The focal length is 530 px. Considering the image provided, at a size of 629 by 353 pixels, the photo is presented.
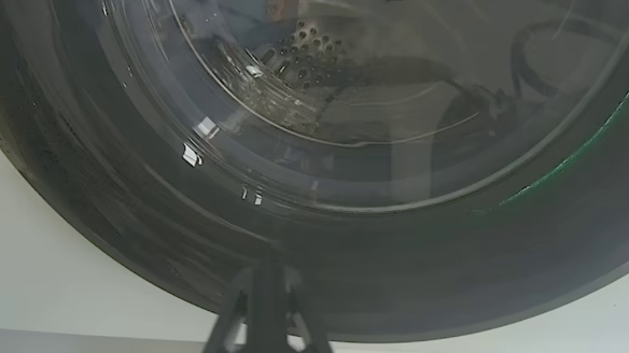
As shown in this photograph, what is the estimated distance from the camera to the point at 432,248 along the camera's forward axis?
0.349m

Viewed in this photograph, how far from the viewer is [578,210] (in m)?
0.317

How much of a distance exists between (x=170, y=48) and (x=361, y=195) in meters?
0.154

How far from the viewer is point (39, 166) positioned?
32.0cm

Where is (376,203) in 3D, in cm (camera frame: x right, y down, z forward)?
(4.1, 1.9, 35.3)

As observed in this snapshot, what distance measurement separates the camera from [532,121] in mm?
317

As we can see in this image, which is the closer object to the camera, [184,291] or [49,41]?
[49,41]

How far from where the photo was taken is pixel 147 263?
35.9cm

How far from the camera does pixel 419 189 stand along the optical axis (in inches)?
13.66

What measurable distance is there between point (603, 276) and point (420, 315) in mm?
113

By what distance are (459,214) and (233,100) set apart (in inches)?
6.44

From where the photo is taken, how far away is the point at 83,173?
322 mm

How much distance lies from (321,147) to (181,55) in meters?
0.108

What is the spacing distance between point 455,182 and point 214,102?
0.162m

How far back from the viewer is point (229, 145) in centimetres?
34.9

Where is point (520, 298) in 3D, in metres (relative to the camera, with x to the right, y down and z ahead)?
(0.132, 0.079, 0.344)

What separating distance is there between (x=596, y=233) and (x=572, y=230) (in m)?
0.013

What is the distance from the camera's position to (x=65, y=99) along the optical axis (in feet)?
0.987

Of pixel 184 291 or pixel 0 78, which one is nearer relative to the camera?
pixel 0 78

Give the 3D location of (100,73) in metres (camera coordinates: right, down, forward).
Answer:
(-0.125, -0.060, 0.304)
